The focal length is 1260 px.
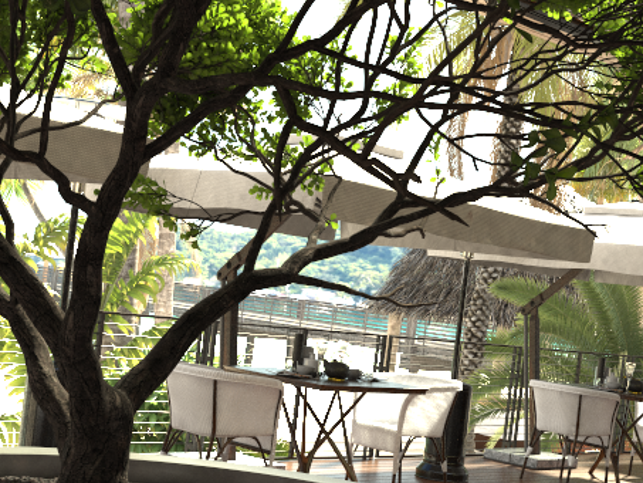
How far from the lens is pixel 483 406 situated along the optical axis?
1691 cm

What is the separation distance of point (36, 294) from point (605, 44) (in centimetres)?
110

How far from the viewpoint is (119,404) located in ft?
7.47

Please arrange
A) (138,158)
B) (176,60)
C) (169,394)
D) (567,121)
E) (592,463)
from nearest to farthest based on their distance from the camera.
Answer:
(567,121), (176,60), (138,158), (169,394), (592,463)

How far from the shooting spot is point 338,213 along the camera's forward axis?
638 cm

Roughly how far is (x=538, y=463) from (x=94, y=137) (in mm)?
6106

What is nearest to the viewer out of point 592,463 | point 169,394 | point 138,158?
point 138,158

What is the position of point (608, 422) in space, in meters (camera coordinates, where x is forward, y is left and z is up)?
(9.65, -2.24, -1.41)

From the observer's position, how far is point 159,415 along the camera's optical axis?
14.3 meters

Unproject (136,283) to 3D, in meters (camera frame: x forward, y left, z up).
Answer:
(14.21, 2.04, -0.47)

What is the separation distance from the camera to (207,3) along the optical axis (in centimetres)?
172

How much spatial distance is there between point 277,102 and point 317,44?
1683 millimetres

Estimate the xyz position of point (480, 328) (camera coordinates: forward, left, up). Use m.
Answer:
(17.46, -2.22, -1.22)

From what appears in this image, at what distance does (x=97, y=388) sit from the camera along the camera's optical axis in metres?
2.22

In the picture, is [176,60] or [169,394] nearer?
[176,60]

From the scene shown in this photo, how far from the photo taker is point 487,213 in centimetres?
716

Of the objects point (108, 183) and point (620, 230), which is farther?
point (620, 230)

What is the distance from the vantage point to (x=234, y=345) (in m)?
8.54

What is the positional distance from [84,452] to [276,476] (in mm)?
871

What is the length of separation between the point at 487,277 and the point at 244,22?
14285 mm

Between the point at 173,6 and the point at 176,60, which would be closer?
the point at 176,60

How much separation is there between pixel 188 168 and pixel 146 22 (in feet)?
11.8

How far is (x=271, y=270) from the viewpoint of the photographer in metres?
2.58
